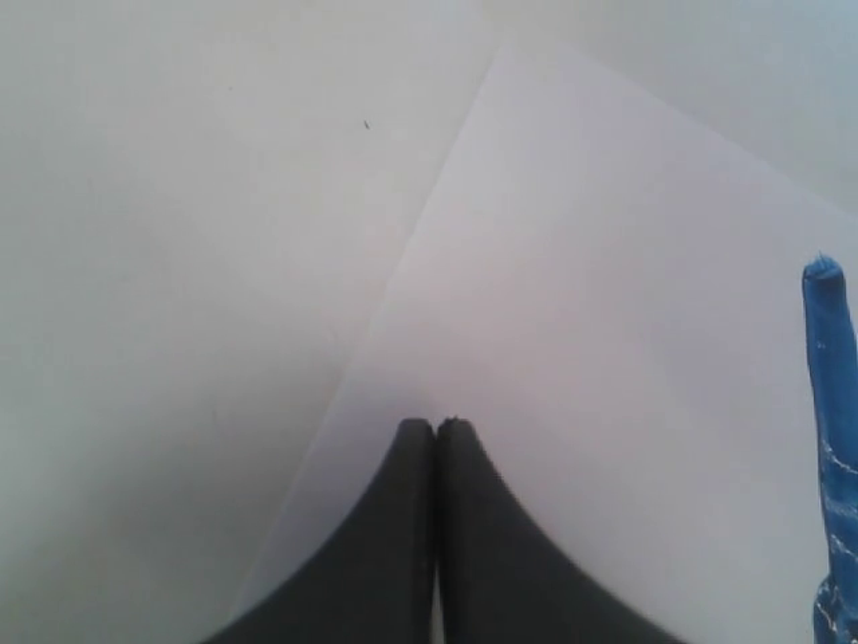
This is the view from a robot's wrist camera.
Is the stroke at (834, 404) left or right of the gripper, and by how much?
right by 10.6 centimeters
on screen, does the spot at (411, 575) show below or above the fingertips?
below
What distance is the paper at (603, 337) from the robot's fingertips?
~6.4 centimeters
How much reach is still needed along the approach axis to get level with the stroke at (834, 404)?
~5.4 centimeters
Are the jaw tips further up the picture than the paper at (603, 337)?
no
